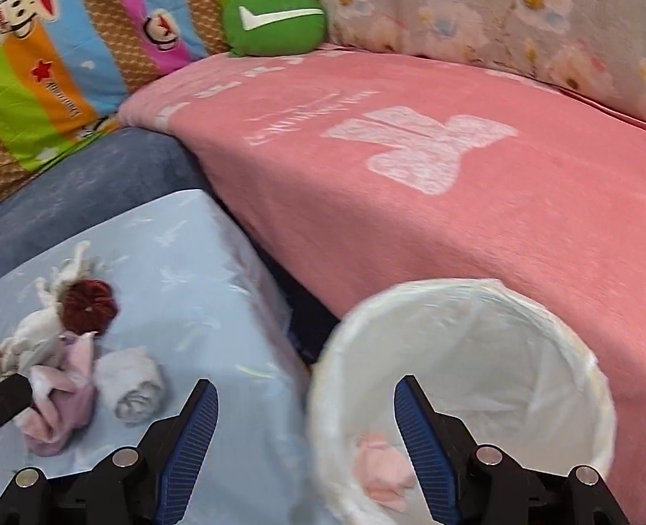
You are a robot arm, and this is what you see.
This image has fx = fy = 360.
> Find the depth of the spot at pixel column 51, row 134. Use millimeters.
754
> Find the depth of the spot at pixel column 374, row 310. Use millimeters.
299
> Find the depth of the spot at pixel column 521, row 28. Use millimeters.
624
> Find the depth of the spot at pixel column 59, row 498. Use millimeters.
53
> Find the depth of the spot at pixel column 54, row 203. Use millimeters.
630
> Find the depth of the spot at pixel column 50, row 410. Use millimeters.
223
